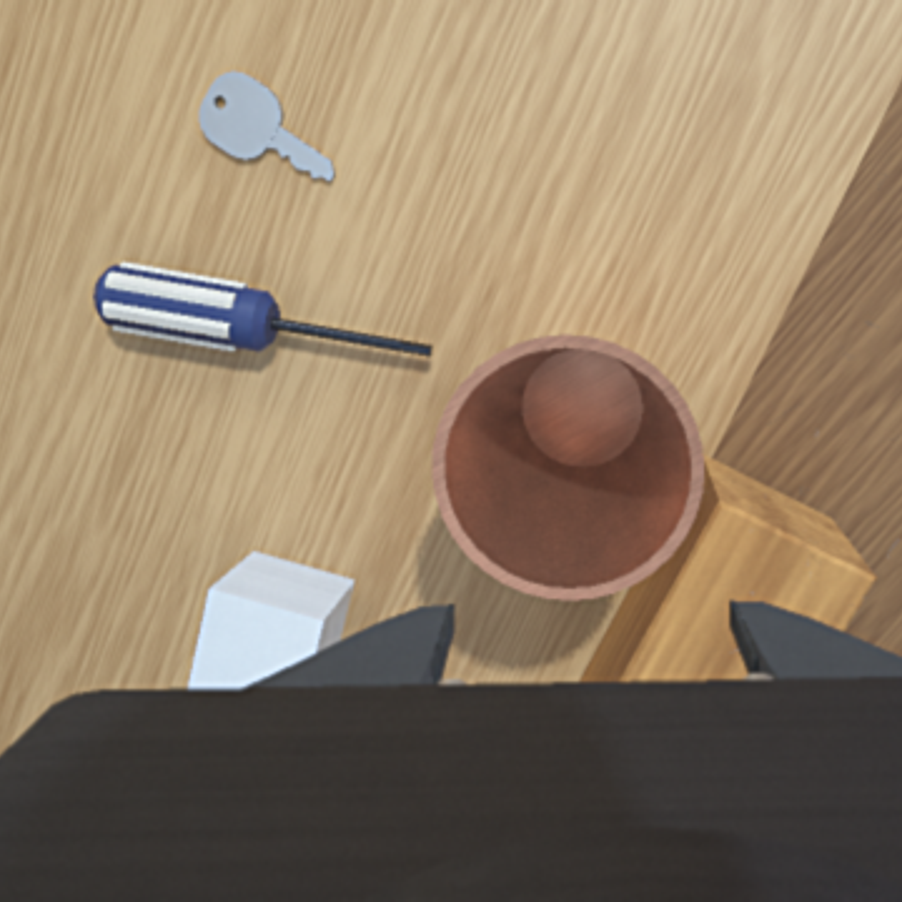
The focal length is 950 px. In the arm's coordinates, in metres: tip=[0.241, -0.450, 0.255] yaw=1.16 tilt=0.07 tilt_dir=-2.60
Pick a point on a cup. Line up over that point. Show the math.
Cup: at (567, 467)
Going straight down, the gripper lands at: (606, 433)
Gap right in the image ≈ -0.013 m
Gap up in the image ≈ -0.011 m
Image right, in the arm's axes = (cos(yaw), sin(yaw)) = (cos(1.16), sin(1.16)) = (0.399, 0.917)
Image up, in the arm's axes = (-sin(yaw), cos(yaw)) = (-0.917, 0.399)
Move = gap right × image right + gap up × image up = -0.013 × (0.399, 0.917) + (-0.011) × (-0.917, 0.399) = (0.005, -0.016) m
New position = tip + move = (0.241, -0.450) + (0.005, -0.016) = (0.246, -0.466) m
Length of the move = √(0.005² + (-0.016)²) = 0.017 m
Lined up to begin with (within 0.02 m)? 0.017 < 0.02, so yes
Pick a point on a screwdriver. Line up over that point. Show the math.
Screwdriver: at (209, 311)
Going straight down, the gripper lands at: (606, 433)
Gap right in the image ≈ -0.123 m
Gap up in the image ≈ 0.041 m
Image right, in the arm's axes = (cos(yaw), sin(yaw)) = (cos(1.16), sin(1.16)) = (0.399, 0.917)
Image up, in the arm's axes = (-sin(yaw), cos(yaw)) = (-0.917, 0.399)
Move = gap right × image right + gap up × image up = -0.123 × (0.399, 0.917) + 0.041 × (-0.917, 0.399) = (-0.087, -0.096) m
New position = tip + move = (0.241, -0.450) + (-0.087, -0.096) = (0.154, -0.546) m
Length of the move = √((-0.087)² + (-0.096)²) = 0.130 m
Lined up to begin with (within 0.02 m)? 0.130 ≥ 0.02, so no
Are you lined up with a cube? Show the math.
Cube: at (266, 620)
Going straight down, the gripper lands at: (606, 433)
Gap right in the image ≈ -0.106 m
Gap up in the image ≈ -0.053 m
Image right, in the arm's axes = (cos(yaw), sin(yaw)) = (cos(1.16), sin(1.16)) = (0.399, 0.917)
Image up, in the arm's axes = (-sin(yaw), cos(yaw)) = (-0.917, 0.399)
Move = gap right × image right + gap up × image up = -0.106 × (0.399, 0.917) + (-0.053) × (-0.917, 0.399) = (0.006, -0.118) m
New position = tip + move = (0.241, -0.450) + (0.006, -0.118) = (0.247, -0.568) m
Length of the move = √(0.006² + (-0.118)²) = 0.118 m
Lined up (within 0.02 m)? 0.118 ≥ 0.02, so no
